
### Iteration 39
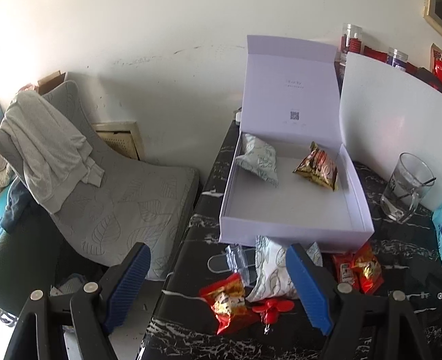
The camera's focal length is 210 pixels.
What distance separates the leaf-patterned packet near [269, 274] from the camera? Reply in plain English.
From where the picture was taken, the leaf-patterned packet near [269, 274] is about 220 mm away.

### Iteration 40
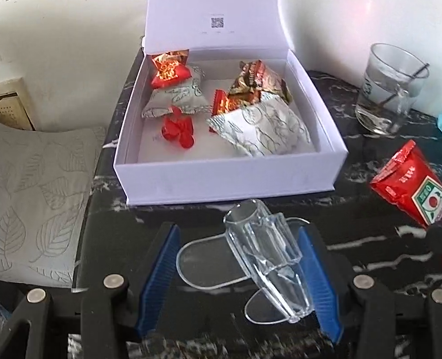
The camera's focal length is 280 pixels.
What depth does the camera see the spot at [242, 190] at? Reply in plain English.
The scene depth at the spot at [242, 190] is 277 mm.
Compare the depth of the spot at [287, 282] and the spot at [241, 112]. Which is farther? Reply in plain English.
Measured from the camera, the farther of the spot at [287, 282] and the spot at [241, 112] is the spot at [241, 112].
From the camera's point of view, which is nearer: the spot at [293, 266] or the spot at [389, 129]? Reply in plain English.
Between the spot at [293, 266] and the spot at [389, 129], the lens is nearest to the spot at [293, 266].
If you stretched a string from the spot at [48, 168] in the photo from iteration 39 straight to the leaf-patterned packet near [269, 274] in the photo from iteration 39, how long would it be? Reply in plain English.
Measured in 3D, the distance from the spot at [48, 168] in the photo from iteration 39 to the leaf-patterned packet near [269, 274] in the photo from iteration 39 is 722 mm.
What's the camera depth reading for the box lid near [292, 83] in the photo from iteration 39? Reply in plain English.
The picture puts the box lid near [292, 83] in the photo from iteration 39 at a depth of 421 mm.
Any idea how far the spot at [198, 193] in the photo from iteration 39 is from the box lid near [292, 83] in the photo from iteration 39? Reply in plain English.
The distance from the spot at [198, 193] in the photo from iteration 39 to the box lid near [292, 83] in the photo from iteration 39 is 646 mm.
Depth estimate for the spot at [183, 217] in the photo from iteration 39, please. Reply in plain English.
Relative to the camera, the spot at [183, 217] in the photo from iteration 39 sits at a depth of 726 mm.
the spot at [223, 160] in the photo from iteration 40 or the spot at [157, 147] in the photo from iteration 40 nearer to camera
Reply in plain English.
In the depth comparison of the spot at [223, 160] in the photo from iteration 40 and the spot at [157, 147] in the photo from iteration 40, the closer one is the spot at [223, 160] in the photo from iteration 40.
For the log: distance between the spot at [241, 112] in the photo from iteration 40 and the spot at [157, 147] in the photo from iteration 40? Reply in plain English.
In the real scene, the spot at [241, 112] in the photo from iteration 40 and the spot at [157, 147] in the photo from iteration 40 are separated by 111 mm, point to point.
